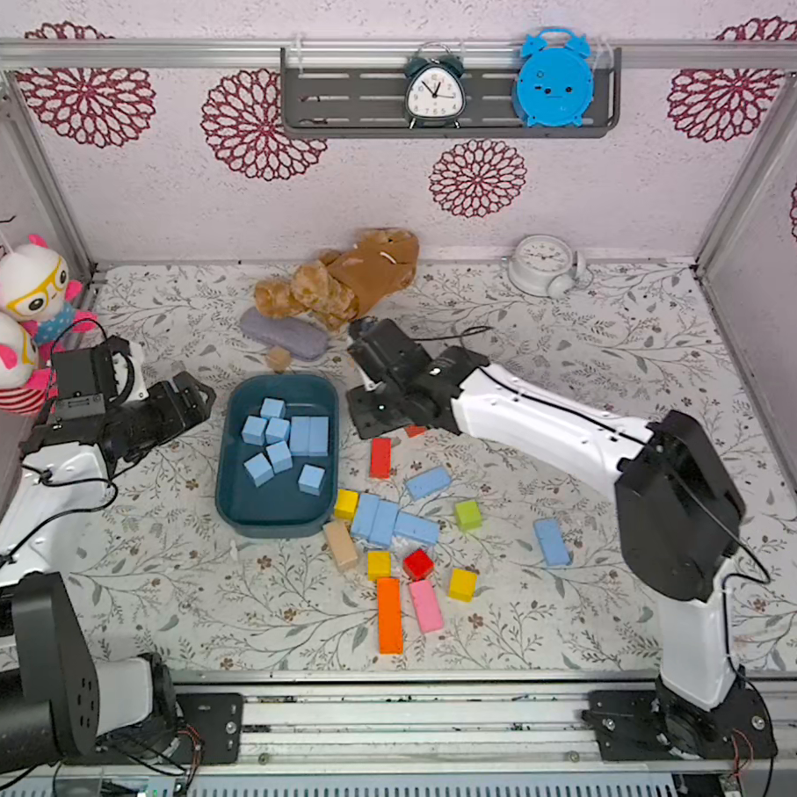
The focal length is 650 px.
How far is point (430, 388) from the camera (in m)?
0.64
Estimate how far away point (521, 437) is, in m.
0.60
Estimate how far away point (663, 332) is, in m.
1.14
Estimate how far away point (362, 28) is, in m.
0.94
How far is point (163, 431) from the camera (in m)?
0.79
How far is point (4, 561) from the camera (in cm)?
46.4
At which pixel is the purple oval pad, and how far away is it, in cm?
(307, 339), 109.1 cm
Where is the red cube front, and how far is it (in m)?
(416, 565), 0.857 m
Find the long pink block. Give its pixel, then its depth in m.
(431, 619), 0.833 m
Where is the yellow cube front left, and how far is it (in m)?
(379, 565), 0.856 m
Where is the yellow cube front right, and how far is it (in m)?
(462, 583), 0.849 m
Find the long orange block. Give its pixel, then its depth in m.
(392, 637), 0.813 m
